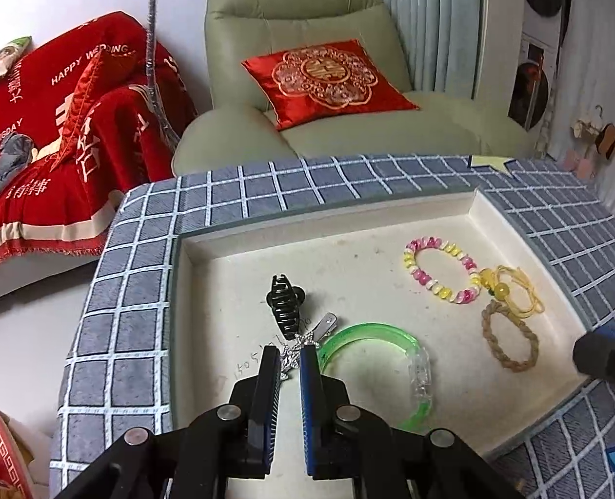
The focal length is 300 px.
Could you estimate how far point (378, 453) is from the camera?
0.06m

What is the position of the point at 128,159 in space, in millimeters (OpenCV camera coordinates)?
(-451, -242, 646)

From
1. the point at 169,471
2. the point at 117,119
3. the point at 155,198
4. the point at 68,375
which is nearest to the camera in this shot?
the point at 169,471

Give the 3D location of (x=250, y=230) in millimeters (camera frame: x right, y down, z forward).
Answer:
(-47, -16, 245)

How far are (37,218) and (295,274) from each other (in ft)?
2.93

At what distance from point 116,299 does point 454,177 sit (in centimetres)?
40.7

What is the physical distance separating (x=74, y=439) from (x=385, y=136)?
0.75 meters

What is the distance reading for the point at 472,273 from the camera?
227 millimetres

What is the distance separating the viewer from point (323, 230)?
263mm

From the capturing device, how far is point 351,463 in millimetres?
62

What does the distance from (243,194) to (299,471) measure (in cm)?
28.2

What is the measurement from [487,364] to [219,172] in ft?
1.16

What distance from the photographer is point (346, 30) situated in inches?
36.99

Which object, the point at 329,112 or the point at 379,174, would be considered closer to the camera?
the point at 379,174

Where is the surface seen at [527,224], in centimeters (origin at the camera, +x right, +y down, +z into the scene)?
(26.4, -3.6, 29.0)

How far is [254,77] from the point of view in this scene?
86.4 cm

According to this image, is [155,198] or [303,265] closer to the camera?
[303,265]

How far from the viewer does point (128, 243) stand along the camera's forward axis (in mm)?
273

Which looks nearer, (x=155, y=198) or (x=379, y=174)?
(x=155, y=198)

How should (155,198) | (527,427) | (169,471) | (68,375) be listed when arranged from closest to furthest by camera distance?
(169,471) < (527,427) < (68,375) < (155,198)

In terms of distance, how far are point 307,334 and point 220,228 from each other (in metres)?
0.11

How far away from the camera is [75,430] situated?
0.444 ft

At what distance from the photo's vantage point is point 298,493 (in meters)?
0.12
